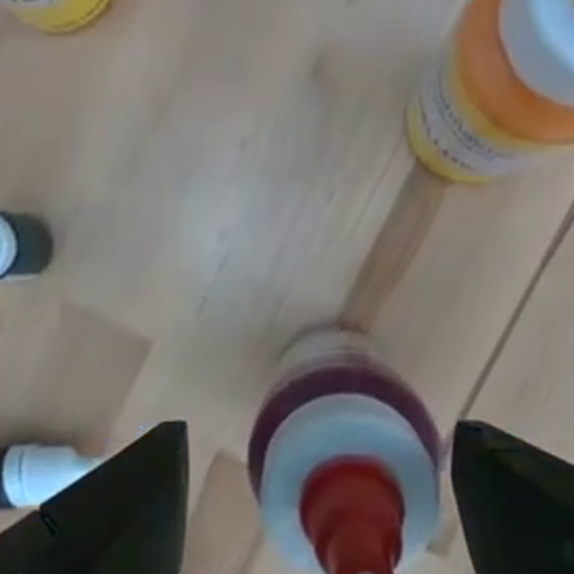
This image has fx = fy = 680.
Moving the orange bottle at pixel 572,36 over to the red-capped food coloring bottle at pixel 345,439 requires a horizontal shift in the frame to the left.
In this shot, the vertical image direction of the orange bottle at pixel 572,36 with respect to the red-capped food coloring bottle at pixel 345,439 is up.
